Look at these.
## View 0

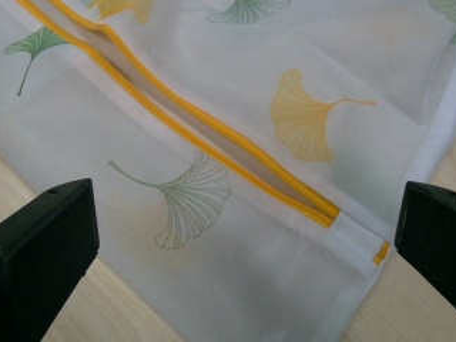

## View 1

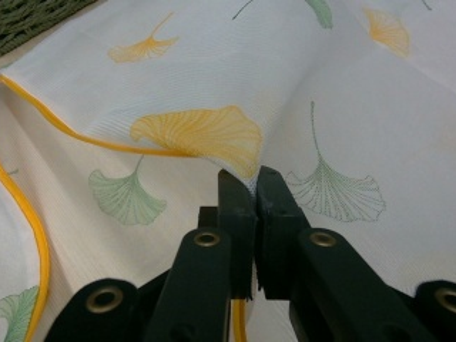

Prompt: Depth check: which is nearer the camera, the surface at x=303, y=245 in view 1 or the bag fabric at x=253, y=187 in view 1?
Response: surface at x=303, y=245 in view 1

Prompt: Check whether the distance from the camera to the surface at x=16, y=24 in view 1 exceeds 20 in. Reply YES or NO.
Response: NO

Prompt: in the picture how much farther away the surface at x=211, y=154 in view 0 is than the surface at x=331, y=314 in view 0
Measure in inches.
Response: 0.9

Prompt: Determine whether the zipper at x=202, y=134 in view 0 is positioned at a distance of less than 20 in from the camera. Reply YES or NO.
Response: YES

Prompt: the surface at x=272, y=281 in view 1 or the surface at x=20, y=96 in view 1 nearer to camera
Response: surface at x=272, y=281 in view 1

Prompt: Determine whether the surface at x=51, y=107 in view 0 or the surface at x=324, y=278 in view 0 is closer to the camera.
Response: surface at x=324, y=278 in view 0

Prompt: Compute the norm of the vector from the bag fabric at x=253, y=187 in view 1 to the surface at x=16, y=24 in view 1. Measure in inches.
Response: 9.6

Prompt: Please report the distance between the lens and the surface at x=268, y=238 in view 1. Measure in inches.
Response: 3.1

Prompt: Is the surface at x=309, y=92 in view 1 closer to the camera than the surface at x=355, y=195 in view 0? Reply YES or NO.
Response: NO

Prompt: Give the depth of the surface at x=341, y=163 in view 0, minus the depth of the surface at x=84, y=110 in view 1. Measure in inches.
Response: -1.3

